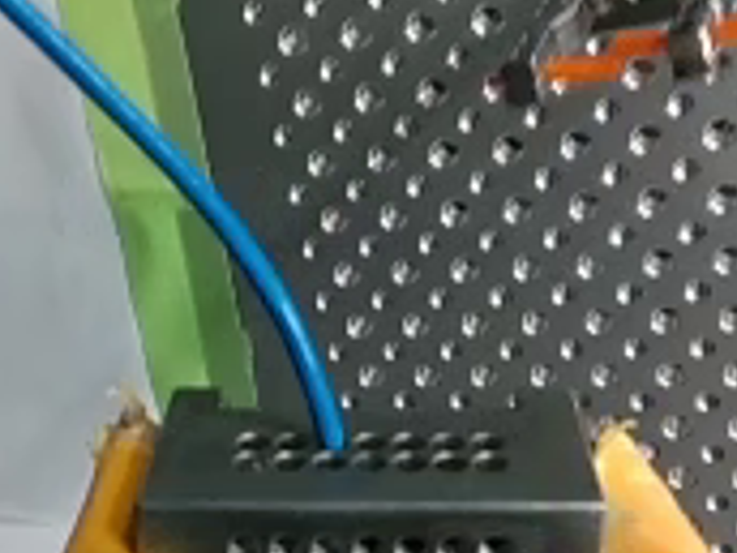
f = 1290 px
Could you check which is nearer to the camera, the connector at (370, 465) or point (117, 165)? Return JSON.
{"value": "connector at (370, 465)"}
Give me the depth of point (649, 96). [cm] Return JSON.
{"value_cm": 36.1}
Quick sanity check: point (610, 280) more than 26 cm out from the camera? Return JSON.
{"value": true}
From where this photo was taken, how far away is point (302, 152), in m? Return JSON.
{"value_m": 0.401}
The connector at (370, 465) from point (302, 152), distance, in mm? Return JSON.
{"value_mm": 289}
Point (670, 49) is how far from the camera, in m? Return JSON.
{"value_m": 0.189}
